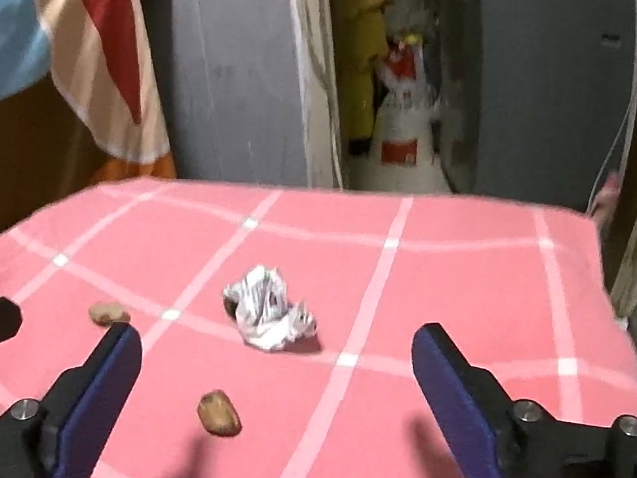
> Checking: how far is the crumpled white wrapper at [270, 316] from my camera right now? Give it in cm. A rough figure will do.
21 cm
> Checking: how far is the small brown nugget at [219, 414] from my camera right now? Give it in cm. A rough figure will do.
15 cm
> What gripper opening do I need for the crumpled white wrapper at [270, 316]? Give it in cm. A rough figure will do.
4 cm
